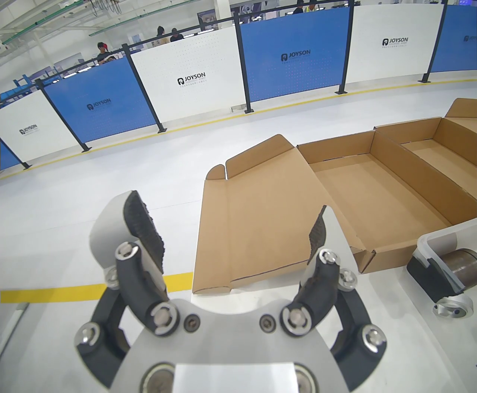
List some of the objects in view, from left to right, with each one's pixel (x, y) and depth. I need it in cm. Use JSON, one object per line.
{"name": "blue barrier panel", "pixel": [106, 99], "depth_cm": 258.1}
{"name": "white barrier panel", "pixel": [201, 73], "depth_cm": 246.7}
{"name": "open cardboard box", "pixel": [260, 209], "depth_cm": 37.7}
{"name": "blue barrier panel", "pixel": [291, 54], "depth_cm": 229.5}

